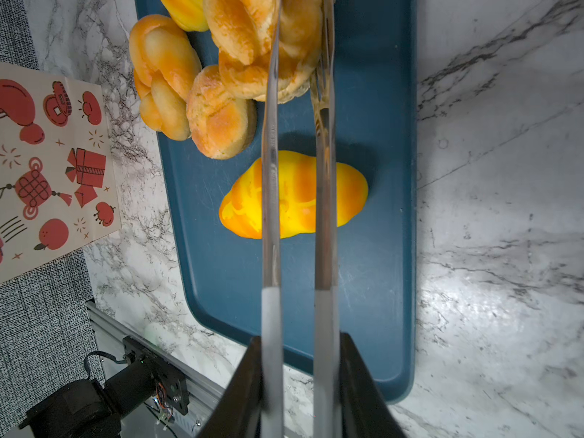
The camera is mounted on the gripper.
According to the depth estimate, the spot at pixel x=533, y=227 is 0.128 m from the camera.
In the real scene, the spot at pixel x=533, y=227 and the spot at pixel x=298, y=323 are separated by 0.183 m, point to point.
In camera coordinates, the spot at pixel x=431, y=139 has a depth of 0.145 m.
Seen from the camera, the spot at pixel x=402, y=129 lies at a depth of 0.148 m.
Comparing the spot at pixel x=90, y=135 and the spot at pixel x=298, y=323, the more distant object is the spot at pixel x=90, y=135.
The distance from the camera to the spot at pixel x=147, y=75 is 0.233 m.
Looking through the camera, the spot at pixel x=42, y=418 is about 0.343 m away.
